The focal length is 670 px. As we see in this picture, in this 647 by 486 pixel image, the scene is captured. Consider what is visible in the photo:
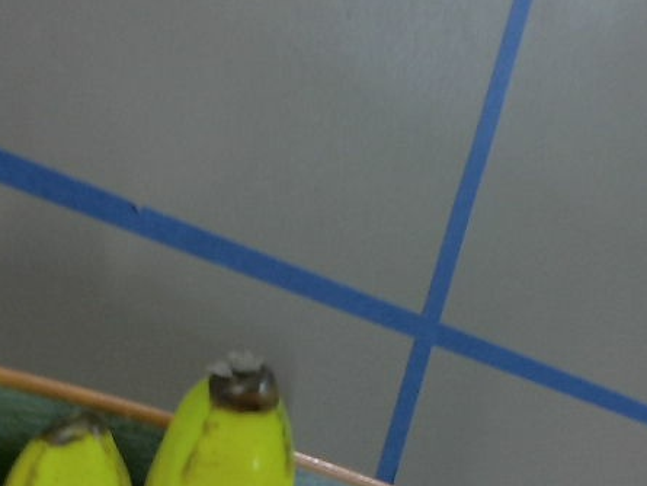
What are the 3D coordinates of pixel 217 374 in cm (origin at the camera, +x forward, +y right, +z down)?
(15.7, -2.5, 3.1)

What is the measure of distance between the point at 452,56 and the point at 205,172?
12.5 centimetres

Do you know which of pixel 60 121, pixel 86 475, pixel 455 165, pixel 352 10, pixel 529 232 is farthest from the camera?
pixel 529 232

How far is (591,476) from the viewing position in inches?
13.44

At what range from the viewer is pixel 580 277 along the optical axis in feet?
1.11

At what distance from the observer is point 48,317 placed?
21.8cm

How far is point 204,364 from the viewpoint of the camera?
0.24 m

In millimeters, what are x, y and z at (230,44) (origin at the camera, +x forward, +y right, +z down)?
(250, -34, -73)

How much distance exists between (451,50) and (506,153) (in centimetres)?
5.3

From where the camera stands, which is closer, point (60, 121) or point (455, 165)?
point (60, 121)

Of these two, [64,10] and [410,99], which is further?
[410,99]

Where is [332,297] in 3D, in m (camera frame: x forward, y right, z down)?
(0.270, 0.003, 0.022)

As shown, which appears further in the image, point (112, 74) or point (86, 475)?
point (112, 74)

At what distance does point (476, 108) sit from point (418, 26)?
44mm

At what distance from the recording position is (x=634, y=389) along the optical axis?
1.169ft

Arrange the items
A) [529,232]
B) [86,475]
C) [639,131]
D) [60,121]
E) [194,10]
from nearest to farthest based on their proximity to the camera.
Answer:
1. [86,475]
2. [60,121]
3. [194,10]
4. [529,232]
5. [639,131]

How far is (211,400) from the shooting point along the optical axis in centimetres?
15.4

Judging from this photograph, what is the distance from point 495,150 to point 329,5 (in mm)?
100

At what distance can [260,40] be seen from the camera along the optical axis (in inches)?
10.08

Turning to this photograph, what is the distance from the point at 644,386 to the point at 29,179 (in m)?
0.32

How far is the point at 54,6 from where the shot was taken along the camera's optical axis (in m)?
0.22

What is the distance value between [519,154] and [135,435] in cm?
22.1

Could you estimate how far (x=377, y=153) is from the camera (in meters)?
0.28
